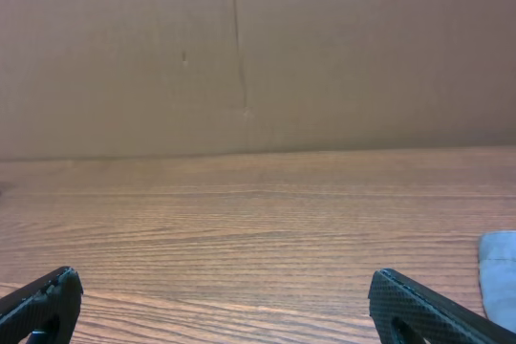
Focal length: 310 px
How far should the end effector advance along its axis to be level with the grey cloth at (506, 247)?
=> 0.169 m more.
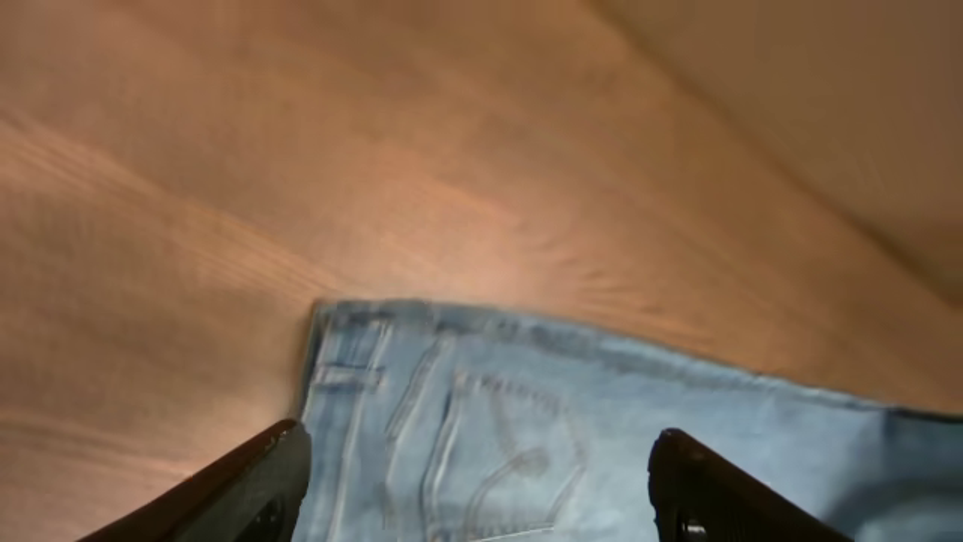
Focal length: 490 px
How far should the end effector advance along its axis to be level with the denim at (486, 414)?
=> 0.261 m more.
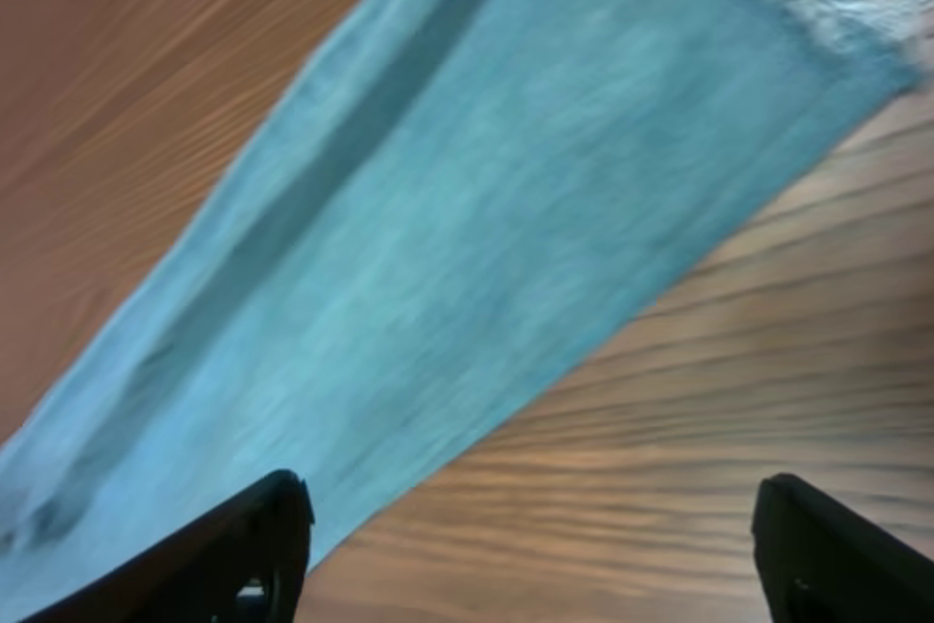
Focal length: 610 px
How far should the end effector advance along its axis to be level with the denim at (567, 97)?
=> 0.132 m more.
